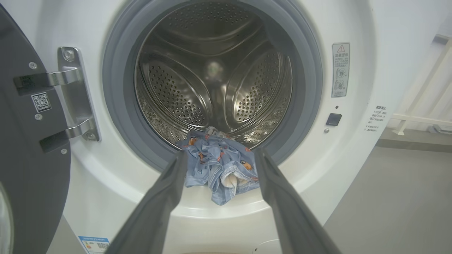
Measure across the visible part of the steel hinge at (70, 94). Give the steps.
Real size ~ 11.9 cm
Endpoints: (60, 47), (80, 135)
Size in the image = sqrt((80 - 60)**2 + (135 - 47)**2) = 90 px
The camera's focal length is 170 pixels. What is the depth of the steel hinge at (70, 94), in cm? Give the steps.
Depth = focal length * real size / size in the image = 170 * 11.9 / 90 = 22.5 cm
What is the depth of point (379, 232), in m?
0.772
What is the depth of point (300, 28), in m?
0.209
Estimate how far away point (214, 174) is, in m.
0.318
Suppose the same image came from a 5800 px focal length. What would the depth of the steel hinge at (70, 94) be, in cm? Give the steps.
Depth = focal length * real size / size in the image = 5800 * 11.9 / 90 = 766.9 cm
